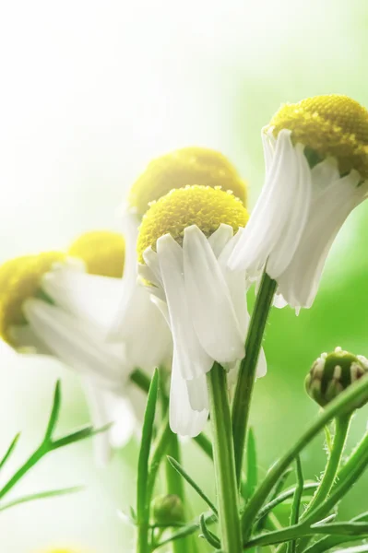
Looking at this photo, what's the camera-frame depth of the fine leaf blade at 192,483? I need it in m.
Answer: 0.063 m or so.
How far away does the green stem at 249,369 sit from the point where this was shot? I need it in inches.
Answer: 2.4 in.
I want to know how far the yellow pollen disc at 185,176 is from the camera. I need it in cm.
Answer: Roughly 7.9 cm.
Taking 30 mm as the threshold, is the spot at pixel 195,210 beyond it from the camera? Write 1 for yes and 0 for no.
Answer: 1
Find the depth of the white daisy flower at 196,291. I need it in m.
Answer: Depth: 0.064 m.
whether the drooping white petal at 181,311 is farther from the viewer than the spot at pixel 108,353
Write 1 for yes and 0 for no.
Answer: 0
